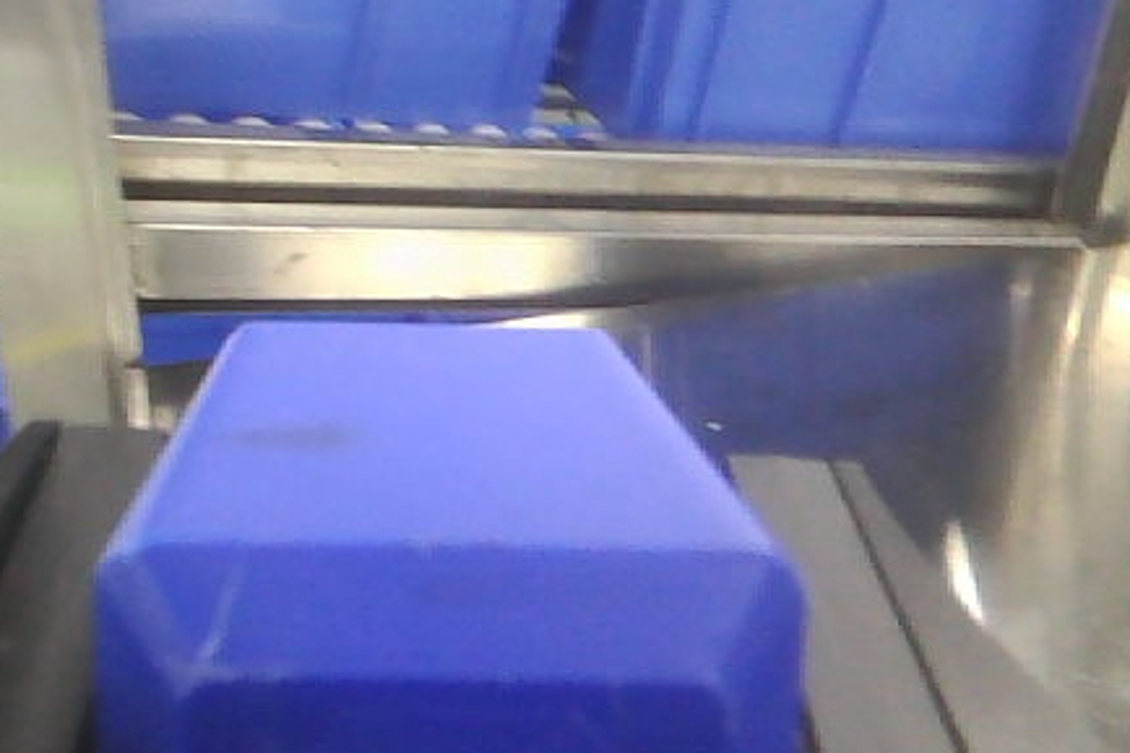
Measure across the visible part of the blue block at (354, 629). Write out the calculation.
Physical span: about 4.1 cm
Opposite edges: (100, 628), (801, 633)
Span in pixels = sqrt((801 - 100)^2 + (633 - 628)^2) = 701 px
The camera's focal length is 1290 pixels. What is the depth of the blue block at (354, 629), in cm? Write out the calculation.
Depth = focal length * physical span / span in pixels = 1290 * 4.1 / 701 = 7.5 cm
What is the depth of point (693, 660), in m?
0.072
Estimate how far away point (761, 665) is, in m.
0.074
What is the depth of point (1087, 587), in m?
0.498
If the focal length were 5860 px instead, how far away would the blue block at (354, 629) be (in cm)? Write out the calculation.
Depth = focal length * physical span / span in pixels = 5860 * 4.1 / 701 = 34.3 cm
